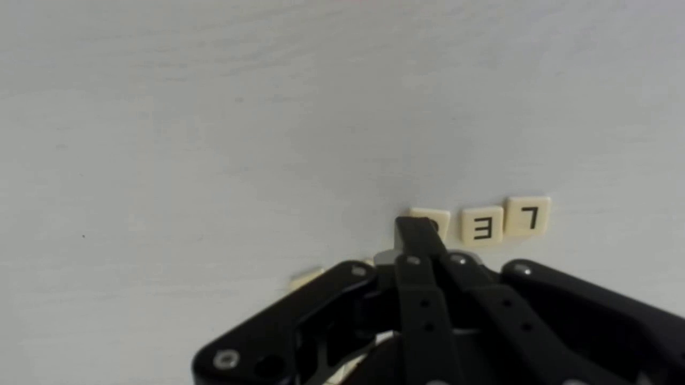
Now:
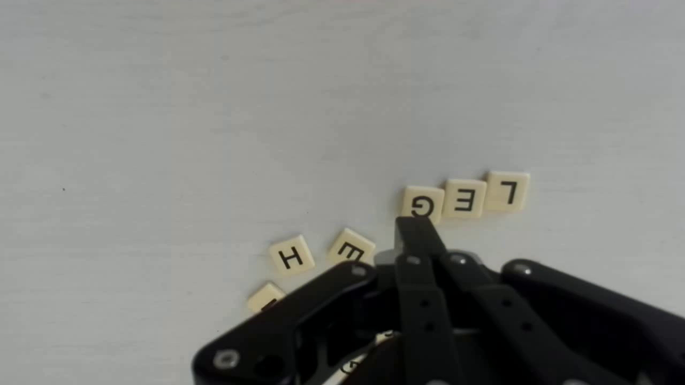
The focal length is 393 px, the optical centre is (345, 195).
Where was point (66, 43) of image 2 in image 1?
[79, 95]
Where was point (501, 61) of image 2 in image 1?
[518, 89]
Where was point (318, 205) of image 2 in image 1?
[337, 238]
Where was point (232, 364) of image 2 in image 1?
on the gripper
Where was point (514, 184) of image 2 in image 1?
[535, 209]
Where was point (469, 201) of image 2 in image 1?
[487, 228]
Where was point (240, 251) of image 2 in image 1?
[260, 286]
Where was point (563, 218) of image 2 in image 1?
[587, 240]
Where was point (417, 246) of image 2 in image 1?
on the gripper
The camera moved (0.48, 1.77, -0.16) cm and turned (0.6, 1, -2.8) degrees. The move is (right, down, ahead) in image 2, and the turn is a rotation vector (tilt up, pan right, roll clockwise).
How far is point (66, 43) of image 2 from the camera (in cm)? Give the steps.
In image 1: (79, 95)
Lens distortion: small
Corrected for the turn = (79, 95) rotated by (-0.6, -1, 2.8) degrees = (75, 85)
Parallax in y = 85 − 43 = 42 px
Pixels from centre = 85 − 195 = -110 px
Depth = (focal length × move down − pixels from centre × move ahead) / parallax = (393 × 1.77 − (-110) × (-0.16)) / 42 = (695.61 − 17.6) / 42 = 678.01 / 42 = 16.1 cm
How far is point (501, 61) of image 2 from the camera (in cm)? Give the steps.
In image 1: (518, 89)
Lens distortion: small
Corrected for the turn = (518, 89) rotated by (-0.6, -1, 2.8) degrees = (514, 102)
Parallax in y = 102 − 61 = 41 px
Pixels from centre = 102 − 195 = -93 px
Depth = (focal length × move down − pixels from centre × move ahead) / parallax = (393 × 1.77 − (-93) × (-0.16)) / 41 = (695.61 − 14.88) / 41 = 680.73 / 41 = 16.6 cm
